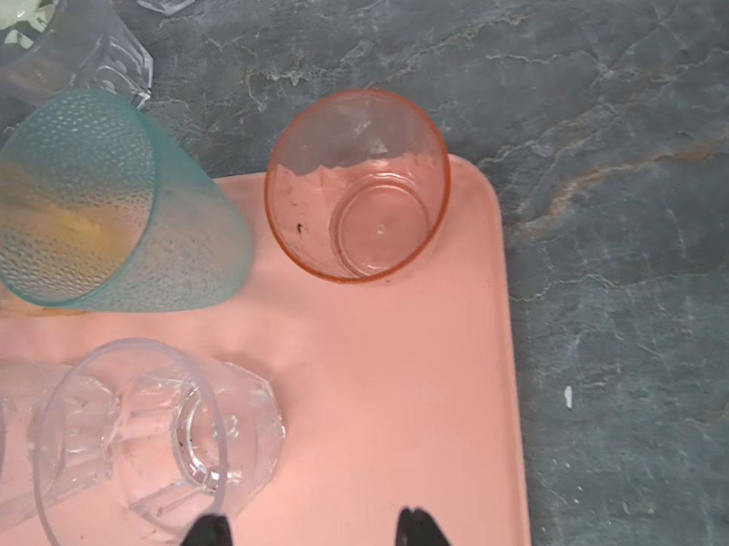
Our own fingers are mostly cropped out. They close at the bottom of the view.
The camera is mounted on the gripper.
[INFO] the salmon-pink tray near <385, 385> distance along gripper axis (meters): 0.13
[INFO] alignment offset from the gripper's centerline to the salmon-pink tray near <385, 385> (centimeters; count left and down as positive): [-4, 8]
